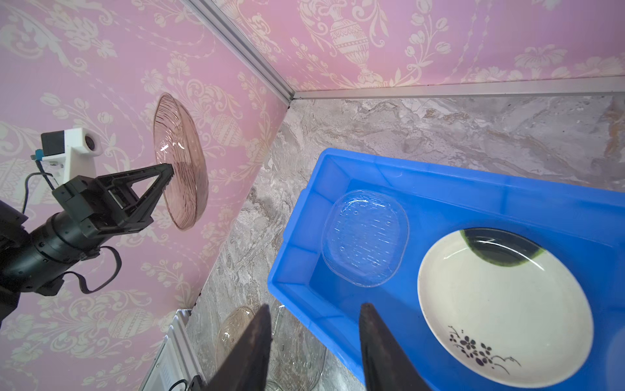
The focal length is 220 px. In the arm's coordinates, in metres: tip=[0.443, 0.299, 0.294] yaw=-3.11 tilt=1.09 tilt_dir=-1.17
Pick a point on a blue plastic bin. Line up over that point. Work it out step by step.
Blue plastic bin: pixel (571, 217)
Going straight down, the gripper lands at: (428, 322)
Gap right in the picture: about 0.154 m
Gap up in the picture: about 0.083 m
Picture right, in the arm's axes = (cos(yaw), sin(yaw)) = (cos(-3.11), sin(-3.11)) = (-1.000, -0.032)
Picture up, in the arm's axes = (-sin(yaw), cos(yaw)) = (0.032, -1.000)
Move = gap right * picture right + gap up * picture up = 0.154 * (-1.000, -0.032) + 0.083 * (0.032, -1.000) = (-0.151, -0.088) m
New position = tip + move = (0.443, 0.299) + (-0.151, -0.088) = (0.292, 0.211) m
Length of the move = sqrt((-0.151)^2 + (-0.088)^2) = 0.175 m
Lined up already (within 0.02 m)? 0.175 >= 0.02, so no
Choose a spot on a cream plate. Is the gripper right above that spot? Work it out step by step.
Cream plate: pixel (504, 303)
Going straight down, the gripper lands at: (428, 322)
Gap right in the picture: about 0.082 m
Gap up in the picture: about 0.018 m
Picture right, in the arm's axes = (cos(yaw), sin(yaw)) = (cos(-3.11), sin(-3.11)) = (-1.000, -0.032)
Picture up, in the arm's axes = (-sin(yaw), cos(yaw)) = (0.032, -1.000)
Move = gap right * picture right + gap up * picture up = 0.082 * (-1.000, -0.032) + 0.018 * (0.032, -1.000) = (-0.081, -0.021) m
New position = tip + move = (0.443, 0.299) + (-0.081, -0.021) = (0.362, 0.278) m
Length of the move = sqrt((-0.081)^2 + (-0.021)^2) = 0.084 m
Lined up (within 0.02 m)? 0.084 >= 0.02, so no
